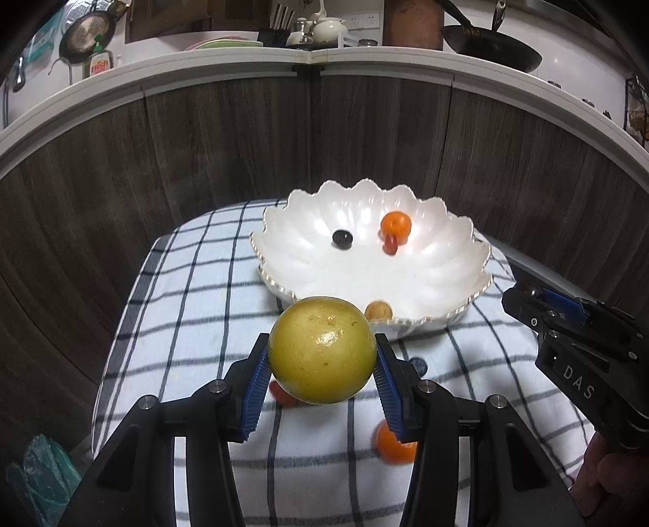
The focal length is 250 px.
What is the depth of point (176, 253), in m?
0.346
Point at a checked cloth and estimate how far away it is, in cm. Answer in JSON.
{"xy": [199, 306], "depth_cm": 27.3}
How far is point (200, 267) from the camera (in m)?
0.324
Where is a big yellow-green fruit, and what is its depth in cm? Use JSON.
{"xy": [321, 343], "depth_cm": 8.7}
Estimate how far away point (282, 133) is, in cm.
57.4
